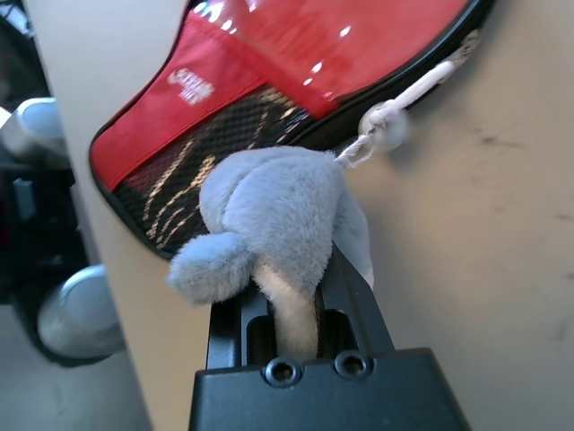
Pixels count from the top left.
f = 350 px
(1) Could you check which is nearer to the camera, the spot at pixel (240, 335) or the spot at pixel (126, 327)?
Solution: The spot at pixel (240, 335).
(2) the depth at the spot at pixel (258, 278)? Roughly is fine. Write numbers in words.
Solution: Nine centimetres.
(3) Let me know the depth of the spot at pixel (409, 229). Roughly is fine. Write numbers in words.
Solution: Nineteen centimetres.
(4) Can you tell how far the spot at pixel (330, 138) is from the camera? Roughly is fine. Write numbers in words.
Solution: Twenty centimetres.
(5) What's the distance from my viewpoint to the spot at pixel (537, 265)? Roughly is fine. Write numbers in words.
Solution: Seventeen centimetres.
